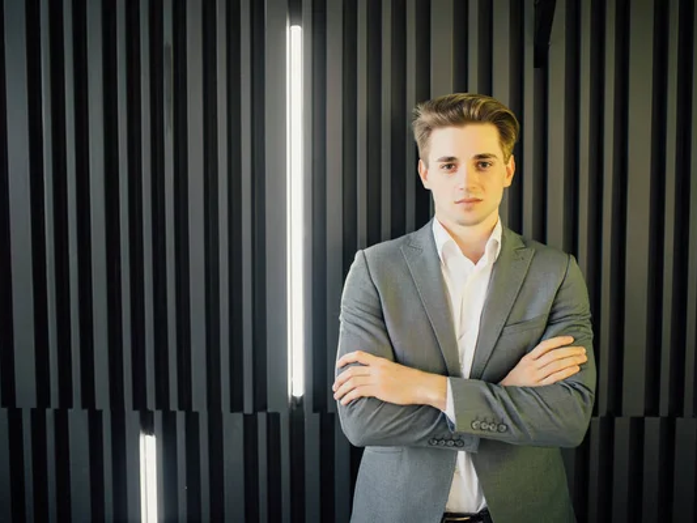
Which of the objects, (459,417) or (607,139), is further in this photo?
(607,139)

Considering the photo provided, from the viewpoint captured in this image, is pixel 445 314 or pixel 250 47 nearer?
pixel 445 314

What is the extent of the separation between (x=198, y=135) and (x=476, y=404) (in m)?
1.54

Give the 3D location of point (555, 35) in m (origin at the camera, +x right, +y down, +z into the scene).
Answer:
(0.83, -0.91, 2.05)

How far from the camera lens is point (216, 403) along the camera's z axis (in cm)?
225

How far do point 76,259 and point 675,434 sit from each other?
2.64m

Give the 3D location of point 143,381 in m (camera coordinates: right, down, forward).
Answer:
(-0.91, 0.53, 2.28)

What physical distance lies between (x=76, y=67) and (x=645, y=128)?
7.81 ft

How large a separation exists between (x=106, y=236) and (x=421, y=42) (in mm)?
1569

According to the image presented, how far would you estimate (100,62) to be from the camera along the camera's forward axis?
218cm

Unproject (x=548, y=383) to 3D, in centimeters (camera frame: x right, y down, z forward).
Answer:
(60, 36, 151)

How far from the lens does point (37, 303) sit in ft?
7.51

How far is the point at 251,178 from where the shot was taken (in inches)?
85.0

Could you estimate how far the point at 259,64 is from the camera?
2.16m

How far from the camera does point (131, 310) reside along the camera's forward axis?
2.24m

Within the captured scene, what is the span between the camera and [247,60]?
7.00ft

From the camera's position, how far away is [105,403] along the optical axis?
89.8 inches

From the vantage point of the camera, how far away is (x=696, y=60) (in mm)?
2011

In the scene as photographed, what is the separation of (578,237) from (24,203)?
2356 mm

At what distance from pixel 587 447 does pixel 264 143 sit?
1869 mm

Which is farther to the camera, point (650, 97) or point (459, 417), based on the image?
point (650, 97)
